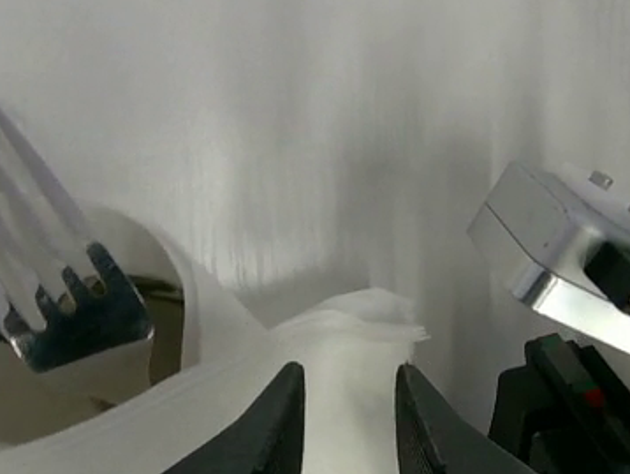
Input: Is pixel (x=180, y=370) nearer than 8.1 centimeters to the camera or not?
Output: no
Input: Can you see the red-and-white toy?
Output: no
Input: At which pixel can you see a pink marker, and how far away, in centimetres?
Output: can't see any pink marker
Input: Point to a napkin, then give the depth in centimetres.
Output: (x=212, y=383), 18.4 centimeters
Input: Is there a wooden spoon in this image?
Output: no
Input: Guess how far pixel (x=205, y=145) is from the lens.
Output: 18.4 centimeters
